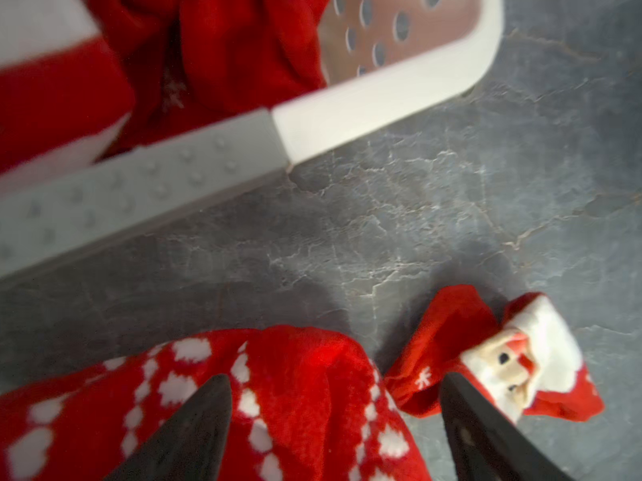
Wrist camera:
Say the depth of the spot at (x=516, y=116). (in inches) 6.6 inches
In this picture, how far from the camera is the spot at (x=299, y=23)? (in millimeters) 69 millimeters
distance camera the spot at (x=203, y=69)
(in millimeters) 85 millimeters
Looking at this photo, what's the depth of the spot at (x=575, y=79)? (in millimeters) 179 millimeters
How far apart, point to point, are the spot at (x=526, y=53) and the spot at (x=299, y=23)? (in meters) 0.179 meters
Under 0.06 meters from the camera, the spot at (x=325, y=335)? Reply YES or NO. NO
